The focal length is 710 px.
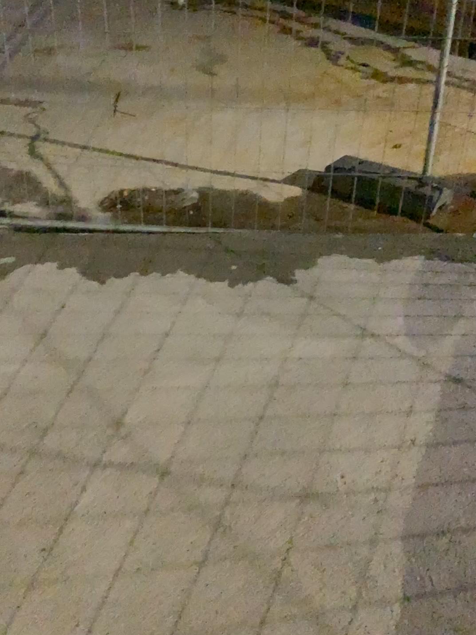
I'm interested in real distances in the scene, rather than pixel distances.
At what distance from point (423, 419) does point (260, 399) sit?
0.48 m

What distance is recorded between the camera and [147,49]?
2.81 meters

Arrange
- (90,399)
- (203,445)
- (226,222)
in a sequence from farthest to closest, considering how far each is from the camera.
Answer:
(226,222) → (90,399) → (203,445)

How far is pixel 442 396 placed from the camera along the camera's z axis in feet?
7.19

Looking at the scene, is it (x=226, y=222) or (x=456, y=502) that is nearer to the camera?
(x=456, y=502)

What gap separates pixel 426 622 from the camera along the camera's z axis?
5.13 ft

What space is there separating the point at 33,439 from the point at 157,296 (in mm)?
837

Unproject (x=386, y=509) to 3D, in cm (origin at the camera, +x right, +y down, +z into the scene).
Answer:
(37, 48, 182)

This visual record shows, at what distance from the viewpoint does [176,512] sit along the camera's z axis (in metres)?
1.83

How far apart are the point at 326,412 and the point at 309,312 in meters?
0.56

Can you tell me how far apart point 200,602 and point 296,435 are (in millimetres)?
592

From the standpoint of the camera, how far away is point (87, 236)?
10.4 ft

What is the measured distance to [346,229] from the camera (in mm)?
3224

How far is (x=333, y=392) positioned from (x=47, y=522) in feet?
3.03

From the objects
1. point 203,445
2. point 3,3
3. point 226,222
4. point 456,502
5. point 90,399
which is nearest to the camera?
point 456,502

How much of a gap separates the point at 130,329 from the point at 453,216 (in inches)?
67.2

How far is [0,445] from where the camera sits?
203 cm

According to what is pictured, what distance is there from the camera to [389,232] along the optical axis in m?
3.18

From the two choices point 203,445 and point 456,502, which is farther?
point 203,445

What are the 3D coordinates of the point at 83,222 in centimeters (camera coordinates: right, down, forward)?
(-72, -44, 327)

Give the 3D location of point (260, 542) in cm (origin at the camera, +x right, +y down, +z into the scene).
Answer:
(5, 54, 174)

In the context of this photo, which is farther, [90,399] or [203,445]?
[90,399]

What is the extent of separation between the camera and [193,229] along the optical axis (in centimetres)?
322
